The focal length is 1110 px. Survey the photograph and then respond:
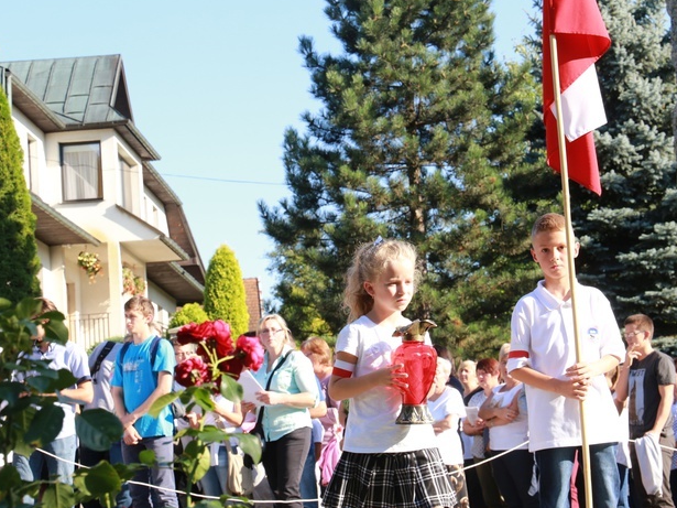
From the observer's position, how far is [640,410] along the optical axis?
29.3 ft

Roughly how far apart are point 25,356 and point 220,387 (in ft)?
1.77

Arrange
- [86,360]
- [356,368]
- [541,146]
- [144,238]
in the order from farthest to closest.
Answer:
[144,238]
[541,146]
[86,360]
[356,368]

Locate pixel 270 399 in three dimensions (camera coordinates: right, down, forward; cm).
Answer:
(-50, 107, 818)

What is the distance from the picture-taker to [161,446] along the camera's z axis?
8461mm

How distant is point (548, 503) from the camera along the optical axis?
5.35m

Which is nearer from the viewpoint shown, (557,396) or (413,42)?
(557,396)

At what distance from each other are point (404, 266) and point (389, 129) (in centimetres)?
2224

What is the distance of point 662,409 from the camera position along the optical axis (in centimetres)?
859

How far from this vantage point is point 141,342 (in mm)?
8816

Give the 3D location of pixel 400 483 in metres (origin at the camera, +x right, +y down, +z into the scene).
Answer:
(0.29, 1.08, 5.22)

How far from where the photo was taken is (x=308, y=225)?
28244 mm

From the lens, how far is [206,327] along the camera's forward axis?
3.29 m

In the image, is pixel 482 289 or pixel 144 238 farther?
pixel 144 238

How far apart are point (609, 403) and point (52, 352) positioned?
432 centimetres

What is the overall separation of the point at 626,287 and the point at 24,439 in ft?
64.3

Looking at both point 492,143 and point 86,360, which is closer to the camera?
point 86,360

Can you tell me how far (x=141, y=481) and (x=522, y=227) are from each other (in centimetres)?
1893

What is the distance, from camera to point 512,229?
2685 centimetres

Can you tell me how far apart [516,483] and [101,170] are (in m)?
24.5

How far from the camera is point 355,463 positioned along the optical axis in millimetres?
5356

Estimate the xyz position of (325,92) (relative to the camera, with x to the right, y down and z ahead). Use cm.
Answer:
(-34, -423, 2890)

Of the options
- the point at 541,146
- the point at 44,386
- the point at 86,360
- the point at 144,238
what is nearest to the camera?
the point at 44,386
